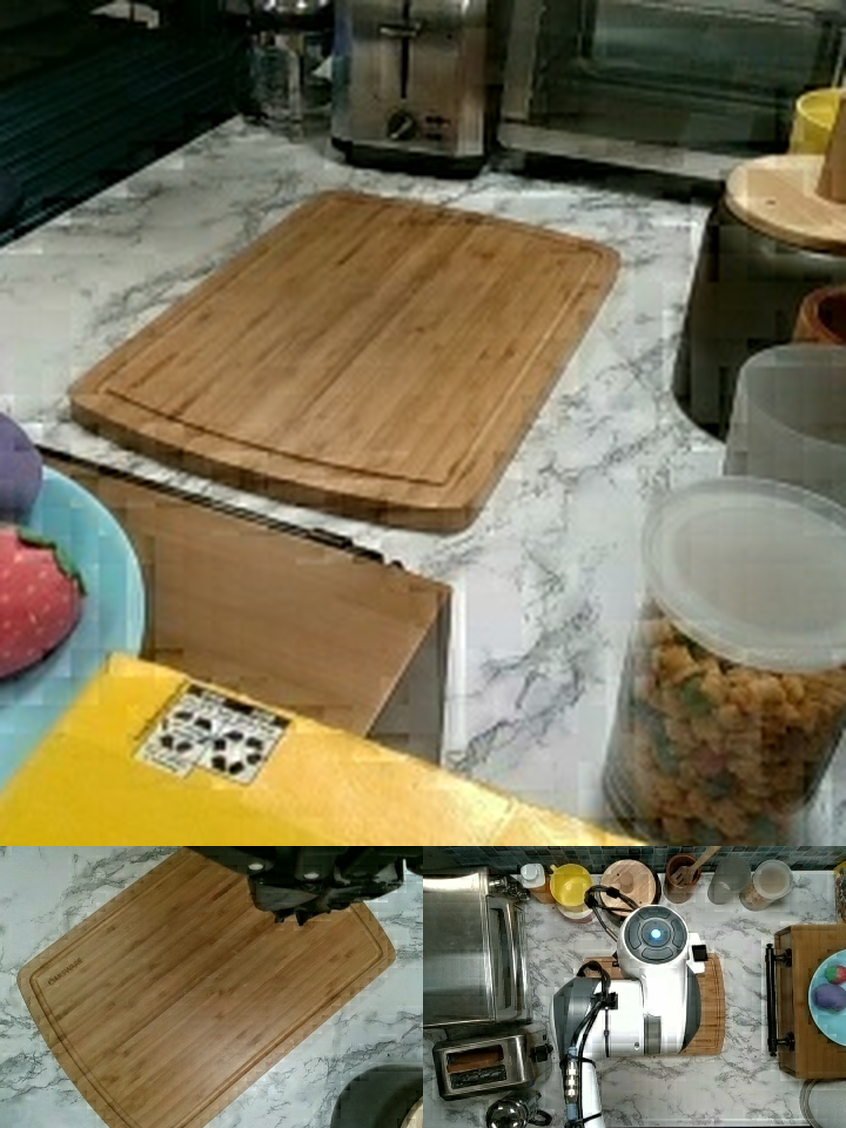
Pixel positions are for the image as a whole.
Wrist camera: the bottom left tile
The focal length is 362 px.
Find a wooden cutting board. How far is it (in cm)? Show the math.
Position in the image: (198, 1005)
Edge pixels: (136, 882), (273, 1065)
Size in pixels = sqrt((273 - 136)**2 + (1065 - 882)**2) = 229 px
Real size ~ 29.3 cm
Distance from the camera = focal length * real size / size in pixels = 362 * 29.3 / 229 = 46.3 cm
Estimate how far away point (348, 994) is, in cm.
45.2
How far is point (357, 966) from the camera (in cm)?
45.6
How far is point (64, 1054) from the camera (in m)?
0.442
